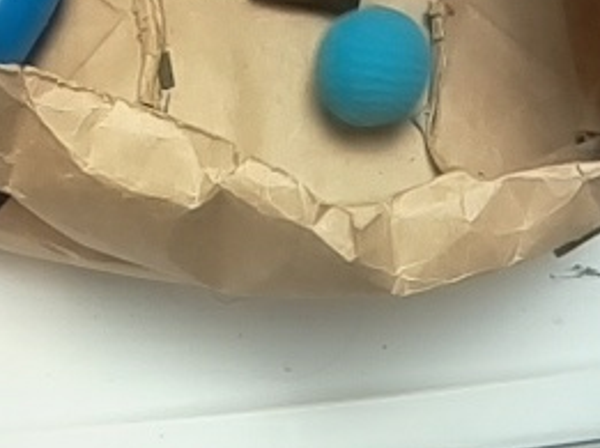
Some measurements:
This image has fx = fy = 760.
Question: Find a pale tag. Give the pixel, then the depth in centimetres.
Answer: I can't tell, because I don't see any pale tag.

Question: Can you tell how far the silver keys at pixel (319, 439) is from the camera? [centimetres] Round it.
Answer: The camera can't see the silver keys from here.

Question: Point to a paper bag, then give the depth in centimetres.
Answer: (194, 194), 18 centimeters

